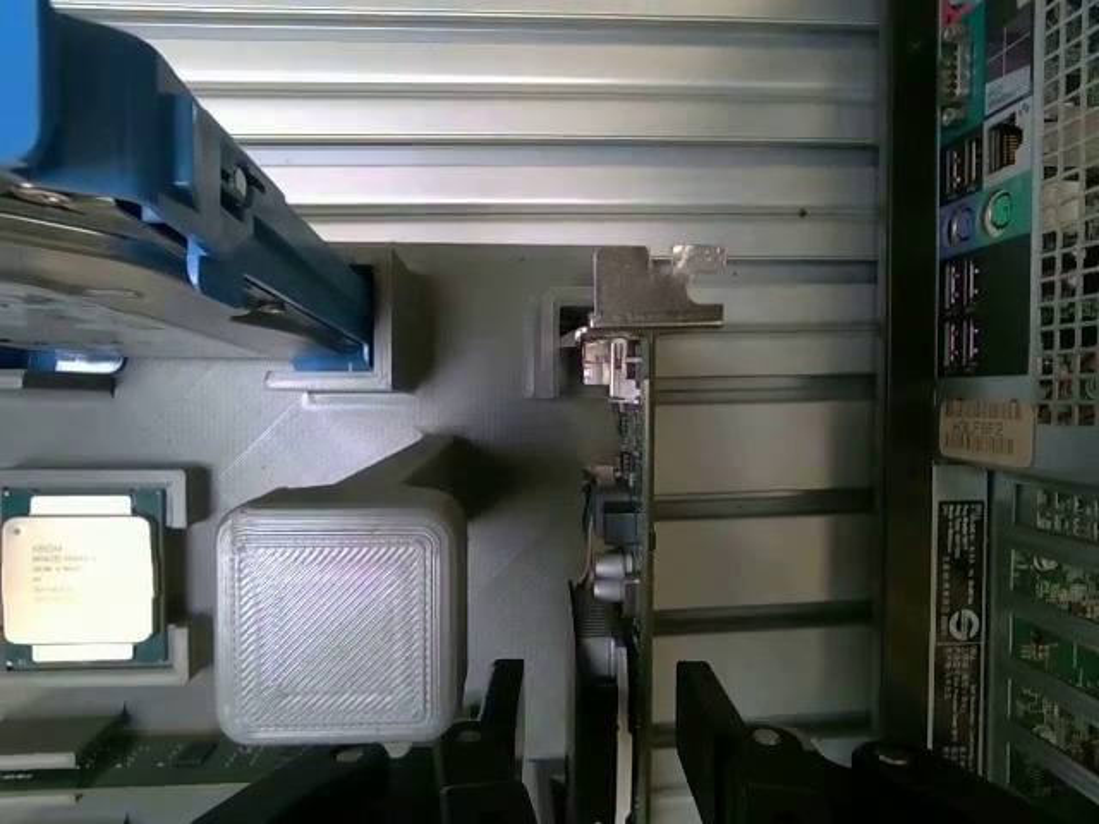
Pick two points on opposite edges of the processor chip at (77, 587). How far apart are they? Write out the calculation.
Real span ≈ 3.7 cm
Edge pixels: (77, 517), (77, 644)
Span in the image = 644 - 517 = 127 px
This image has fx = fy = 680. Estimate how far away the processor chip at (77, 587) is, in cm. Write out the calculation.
Depth = focal length × real span / span in the image = 680 × 3.7 / 127 = 19.8 cm
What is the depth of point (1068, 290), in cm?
16.2
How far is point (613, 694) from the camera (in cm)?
14.7
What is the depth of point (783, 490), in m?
0.232
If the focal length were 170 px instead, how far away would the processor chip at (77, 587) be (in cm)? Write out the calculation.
Depth = focal length × real span / span in the image = 170 × 3.7 / 127 = 5.0 cm
